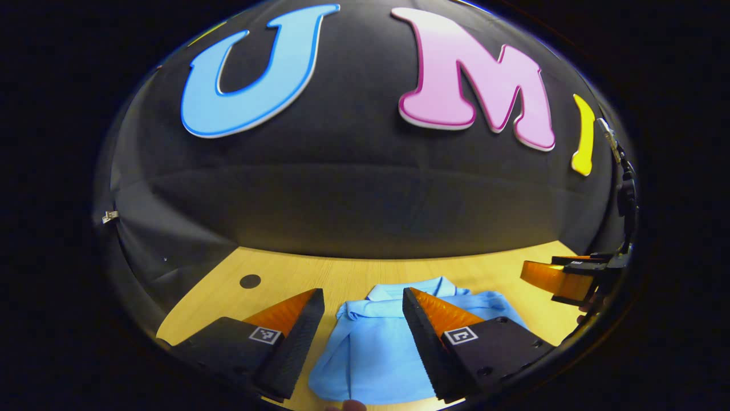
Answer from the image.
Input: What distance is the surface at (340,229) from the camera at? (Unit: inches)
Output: Estimated at 13.9in.
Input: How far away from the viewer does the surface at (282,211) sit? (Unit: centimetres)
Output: That's 32.4cm.
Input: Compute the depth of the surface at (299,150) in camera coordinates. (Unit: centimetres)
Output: Close to 24.4cm.
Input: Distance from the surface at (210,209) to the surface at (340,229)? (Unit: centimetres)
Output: roughly 32.6cm
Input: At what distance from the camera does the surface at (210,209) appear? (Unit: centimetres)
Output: It's about 32.4cm away.
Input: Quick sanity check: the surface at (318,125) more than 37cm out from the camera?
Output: no
